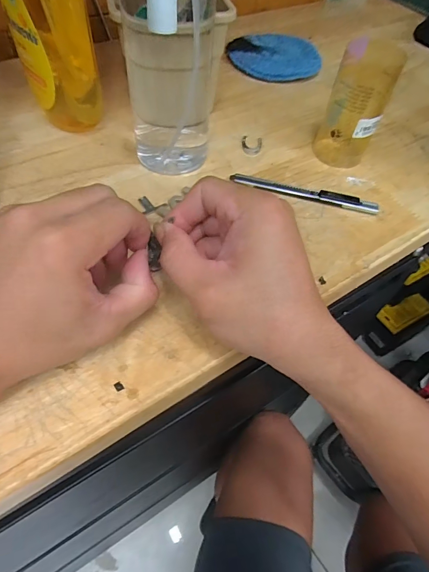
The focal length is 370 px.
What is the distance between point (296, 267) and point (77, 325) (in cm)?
12.0

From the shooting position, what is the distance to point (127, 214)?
0.20 metres

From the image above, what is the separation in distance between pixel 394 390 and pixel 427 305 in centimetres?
107.7

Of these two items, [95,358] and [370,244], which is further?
[370,244]

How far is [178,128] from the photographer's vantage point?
30.4cm

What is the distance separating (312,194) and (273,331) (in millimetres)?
180

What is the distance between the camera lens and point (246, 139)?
0.38 meters

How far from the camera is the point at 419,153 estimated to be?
15.39 inches

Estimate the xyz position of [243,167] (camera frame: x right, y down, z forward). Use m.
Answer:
(0.028, -0.115, 0.355)

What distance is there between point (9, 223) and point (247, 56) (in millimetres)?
421

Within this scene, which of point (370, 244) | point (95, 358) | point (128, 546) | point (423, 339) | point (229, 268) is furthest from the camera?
point (423, 339)

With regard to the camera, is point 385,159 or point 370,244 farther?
point 385,159

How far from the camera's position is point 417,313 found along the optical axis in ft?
3.66

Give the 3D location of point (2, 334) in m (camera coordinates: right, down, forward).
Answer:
(-0.100, 0.023, 0.173)

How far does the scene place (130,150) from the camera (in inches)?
14.07

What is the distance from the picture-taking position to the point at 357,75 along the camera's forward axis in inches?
12.75

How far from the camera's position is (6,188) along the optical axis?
0.31 meters

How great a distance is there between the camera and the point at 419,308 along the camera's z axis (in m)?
1.12

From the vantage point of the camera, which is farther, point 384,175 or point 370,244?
point 384,175

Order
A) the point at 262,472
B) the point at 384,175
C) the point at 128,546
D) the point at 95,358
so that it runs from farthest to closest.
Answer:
1. the point at 128,546
2. the point at 262,472
3. the point at 384,175
4. the point at 95,358

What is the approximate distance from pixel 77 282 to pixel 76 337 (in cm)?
3.3

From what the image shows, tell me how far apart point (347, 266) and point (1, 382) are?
248mm

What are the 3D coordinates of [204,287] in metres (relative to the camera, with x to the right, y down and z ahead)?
(-0.005, 0.001, 0.199)
